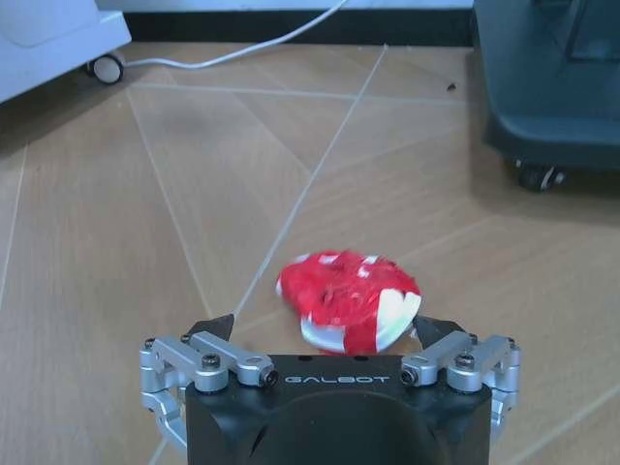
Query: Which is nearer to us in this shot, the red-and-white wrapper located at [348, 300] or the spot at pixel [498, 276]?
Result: The red-and-white wrapper located at [348, 300].
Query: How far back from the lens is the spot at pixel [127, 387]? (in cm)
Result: 22.9 centimeters.
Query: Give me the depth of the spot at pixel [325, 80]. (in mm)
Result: 577 millimeters.
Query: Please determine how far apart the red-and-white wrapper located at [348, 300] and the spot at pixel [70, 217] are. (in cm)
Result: 29.7 centimeters.
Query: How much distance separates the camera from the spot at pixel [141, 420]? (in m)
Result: 0.213 meters.
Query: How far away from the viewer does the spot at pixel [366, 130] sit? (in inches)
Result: 17.7 inches.
